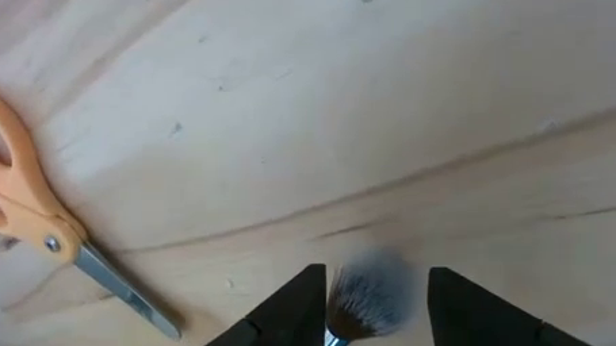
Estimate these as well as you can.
Q: lateral offset of the thin brush from the end effector's fingertips. (in m) Tell me briefly.
=> From here, 0.001 metres left.
how far ahead of the gripper tips is the orange scissors along its axis
(in m) Tell me briefly.
=> 0.049 metres from the fingertips.
In order to align with the orange scissors, should the arm translate left or right? Tell me briefly.
=> left
tcp to the thin brush along the approach axis, how far
(in m) Tell me briefly.
=> Something like 0.011 metres.
